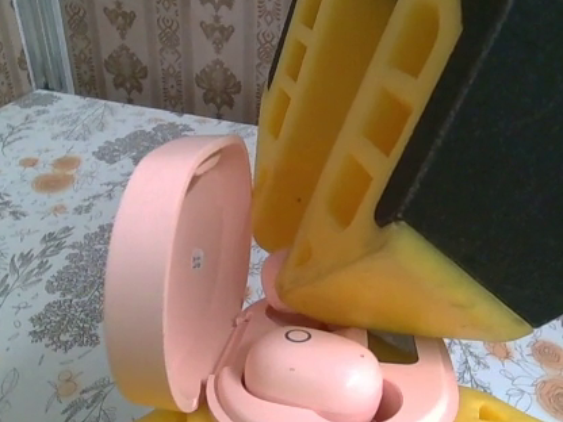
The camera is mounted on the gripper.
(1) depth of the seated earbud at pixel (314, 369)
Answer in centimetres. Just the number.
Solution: 7.5
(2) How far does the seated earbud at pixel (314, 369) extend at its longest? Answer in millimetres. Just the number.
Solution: 21
